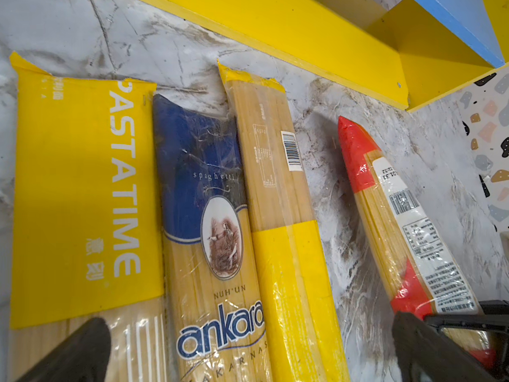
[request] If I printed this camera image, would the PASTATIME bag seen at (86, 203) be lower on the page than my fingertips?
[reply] No.
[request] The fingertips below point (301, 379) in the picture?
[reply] No.
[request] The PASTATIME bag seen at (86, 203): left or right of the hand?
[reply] Left for the PASTATIME bag seen at (86, 203).
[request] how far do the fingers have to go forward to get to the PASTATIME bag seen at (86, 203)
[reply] About 83 millimetres along the axis.
